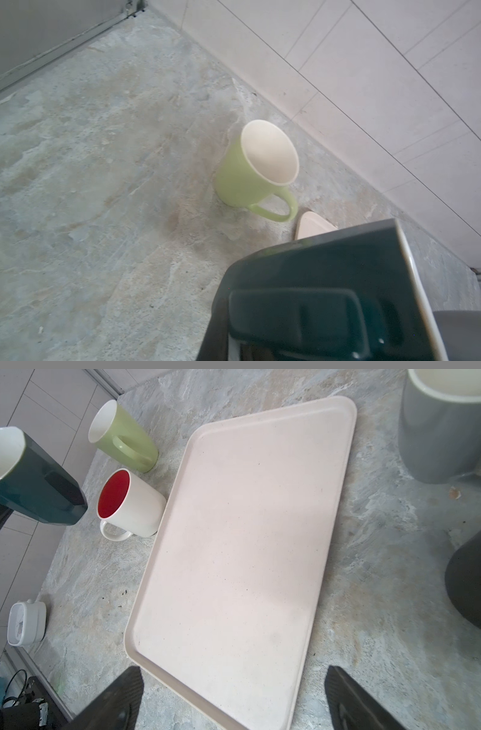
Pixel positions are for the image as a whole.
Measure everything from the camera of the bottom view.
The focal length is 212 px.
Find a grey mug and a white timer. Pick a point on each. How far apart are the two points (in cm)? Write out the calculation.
Grey mug: at (451, 432), depth ≈ 13.7 cm
White timer: at (27, 623), depth ≈ 47.5 cm
Offset in the image plane ≈ 64.2 cm
Depth offset = 47.5 - 13.7 = 33.8 cm
Straight-line distance = sqrt(offset in the image plane^2 + depth offset^2) = sqrt(64.2^2 + 33.8^2) = 72.6 cm
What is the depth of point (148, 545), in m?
0.399
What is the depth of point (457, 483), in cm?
19.7
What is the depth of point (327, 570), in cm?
23.2
